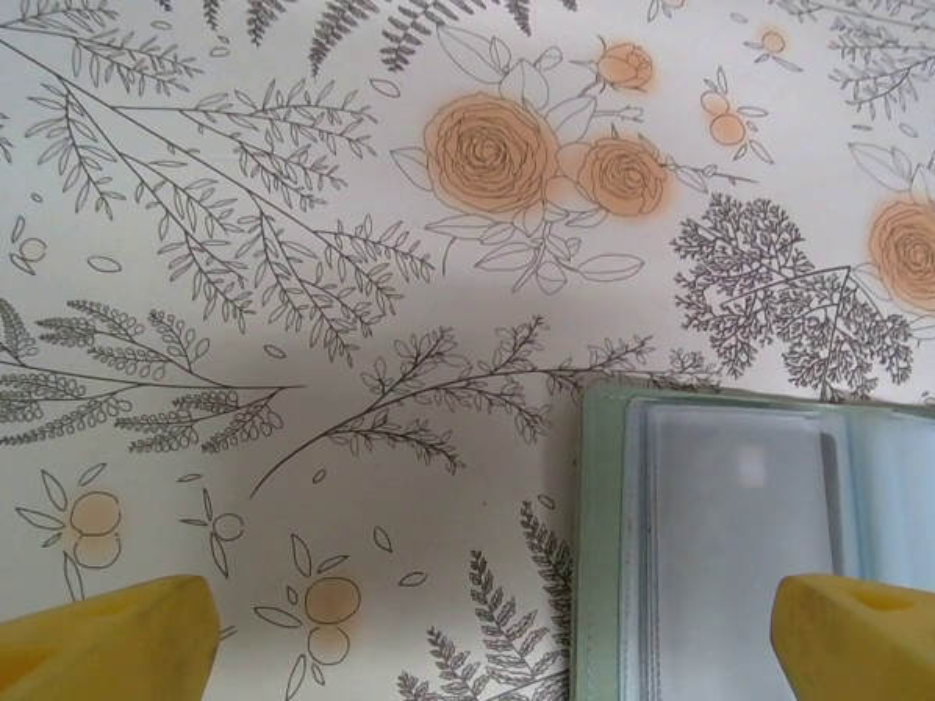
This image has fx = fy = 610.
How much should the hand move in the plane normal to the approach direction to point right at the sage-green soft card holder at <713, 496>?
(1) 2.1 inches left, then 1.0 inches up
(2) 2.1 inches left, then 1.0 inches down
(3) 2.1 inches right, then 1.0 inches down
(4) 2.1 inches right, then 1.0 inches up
(3) 2.1 inches right, then 1.0 inches down
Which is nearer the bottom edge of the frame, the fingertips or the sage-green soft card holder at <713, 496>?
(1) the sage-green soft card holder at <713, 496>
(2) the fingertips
(2) the fingertips
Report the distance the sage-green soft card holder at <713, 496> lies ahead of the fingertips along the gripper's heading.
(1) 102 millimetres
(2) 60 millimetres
(2) 60 millimetres
